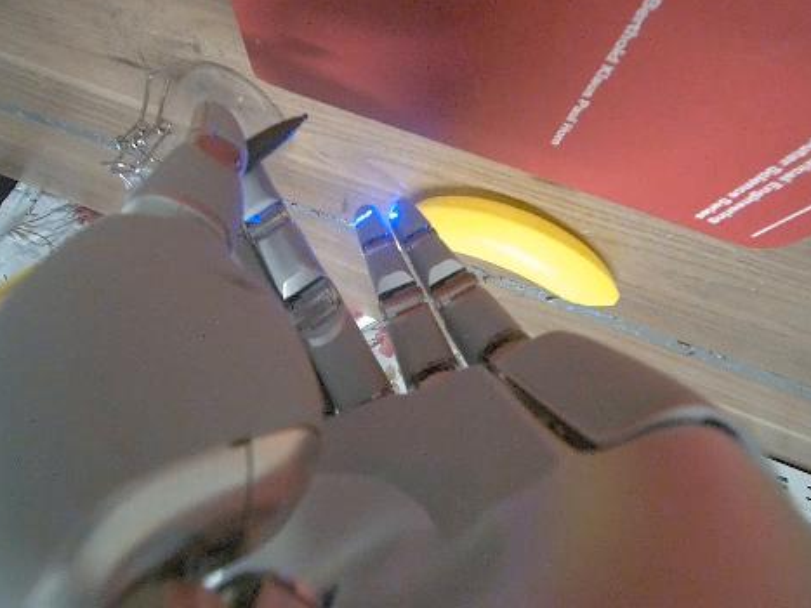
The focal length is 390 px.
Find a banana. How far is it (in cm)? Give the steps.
Pixel: (488, 231)
Edges: (422, 201), (615, 285)
Apparent size = sqrt((615 - 422)^2 + (285 - 201)^2) = 210 px
Physical size: about 13.8 cm
Depth = focal length * physical size / apparent size = 390 * 13.8 / 210 = 25.6 cm
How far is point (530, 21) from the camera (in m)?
0.118
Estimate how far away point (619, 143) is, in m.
0.142
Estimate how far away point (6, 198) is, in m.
0.696
